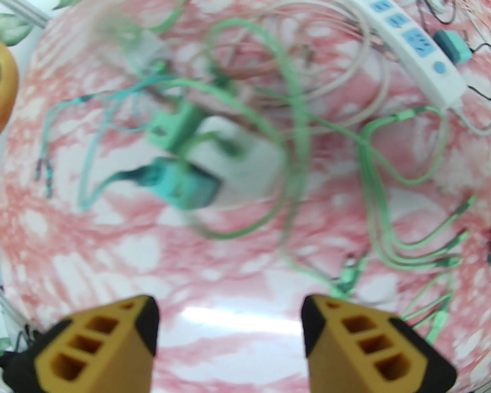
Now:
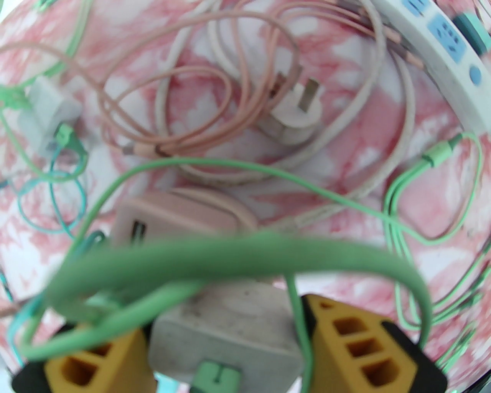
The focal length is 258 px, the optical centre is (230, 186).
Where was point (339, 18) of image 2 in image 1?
[345, 30]
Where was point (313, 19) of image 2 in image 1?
[328, 28]
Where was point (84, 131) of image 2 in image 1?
[171, 69]
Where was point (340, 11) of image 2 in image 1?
[346, 25]
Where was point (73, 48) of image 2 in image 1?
[171, 20]
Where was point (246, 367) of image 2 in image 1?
[245, 146]
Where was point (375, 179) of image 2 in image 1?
[352, 119]
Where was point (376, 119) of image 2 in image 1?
[358, 88]
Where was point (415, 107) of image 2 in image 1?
[389, 86]
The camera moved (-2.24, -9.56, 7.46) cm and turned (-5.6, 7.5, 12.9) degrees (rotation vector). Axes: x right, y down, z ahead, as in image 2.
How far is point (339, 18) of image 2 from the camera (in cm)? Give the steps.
Same point in image 1: (345, 30)
Lens distortion: too large to triangulate
Estimated depth: about 13.5 cm
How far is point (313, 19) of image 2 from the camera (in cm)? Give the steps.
Same point in image 1: (328, 28)
Lens distortion: too large to triangulate
Estimated depth: about 14.0 cm
